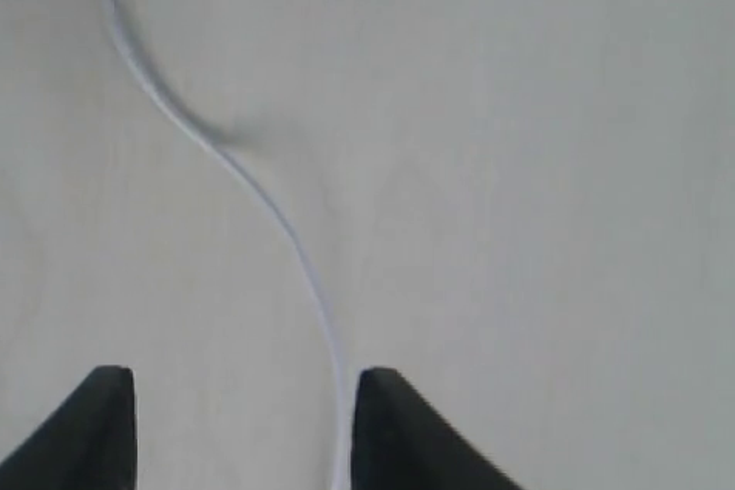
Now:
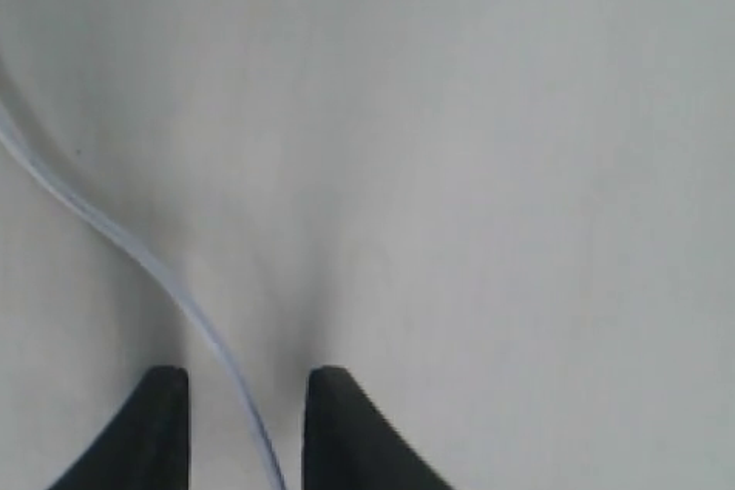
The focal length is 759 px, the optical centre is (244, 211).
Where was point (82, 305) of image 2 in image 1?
[185, 205]
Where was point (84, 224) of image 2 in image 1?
[189, 143]
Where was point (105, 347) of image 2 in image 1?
[200, 239]
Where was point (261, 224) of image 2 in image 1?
[322, 150]
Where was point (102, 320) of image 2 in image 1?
[199, 218]
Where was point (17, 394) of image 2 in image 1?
[134, 271]
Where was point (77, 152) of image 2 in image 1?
[187, 87]
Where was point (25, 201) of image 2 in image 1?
[146, 123]
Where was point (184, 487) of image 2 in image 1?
on the gripper
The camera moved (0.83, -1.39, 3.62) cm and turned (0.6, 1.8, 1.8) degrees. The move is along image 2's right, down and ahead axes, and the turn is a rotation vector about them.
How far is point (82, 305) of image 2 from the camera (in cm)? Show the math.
Match in image 1: (185, 205)
Lens distortion: small
Without the rotation = (185, 205) rotated by (-0.6, -1.8, -1.8) degrees = (161, 215)
Shift in y = 215 - 305 = -90 px
Pixels from centre = 215 - 211 = 4 px
Depth = (focal length · move down - pixels from centre · move ahead) / shift = (759 · (-1.39) - 4 · 3.62) / (-90) = (-1055.01 - 14.48) / (-90) = -1069.49 / (-90) = 11.9 cm
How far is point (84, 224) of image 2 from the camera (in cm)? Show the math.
Match in image 1: (189, 143)
Lens distortion: small
Without the rotation = (189, 143) rotated by (-0.6, -1.8, -1.8) degrees = (163, 153)
Shift in x = 163 - 84 = 79 px
Pixels from centre = 163 - 244 = -81 px
Depth = (focal length · move right - pixels from centre · move ahead) / shift = (759 · 0.83 - (-81) · 3.62) / 79 = (629.97 - (-293.22)) / 79 = 923.19 / 79 = 11.7 cm
